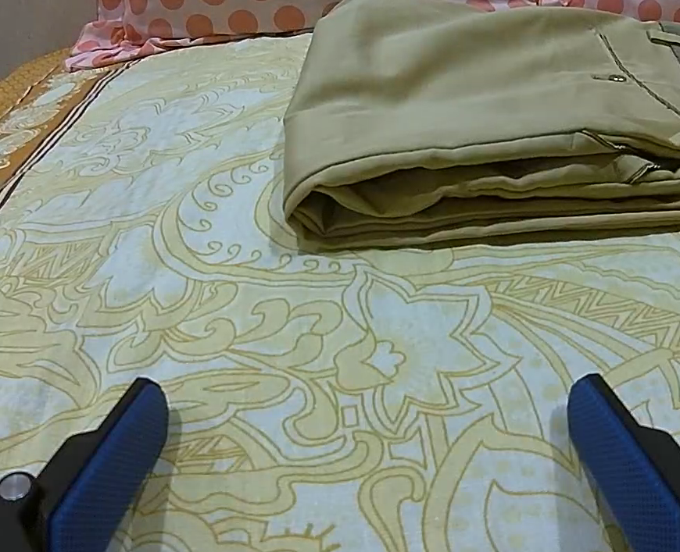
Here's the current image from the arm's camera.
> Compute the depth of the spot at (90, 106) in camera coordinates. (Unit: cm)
30.3 cm
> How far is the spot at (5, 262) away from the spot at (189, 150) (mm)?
106 mm
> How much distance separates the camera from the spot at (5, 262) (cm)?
16.6 cm
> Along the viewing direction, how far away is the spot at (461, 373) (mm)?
123 mm
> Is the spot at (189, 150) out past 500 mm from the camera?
nope
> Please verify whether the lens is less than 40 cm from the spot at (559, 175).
yep
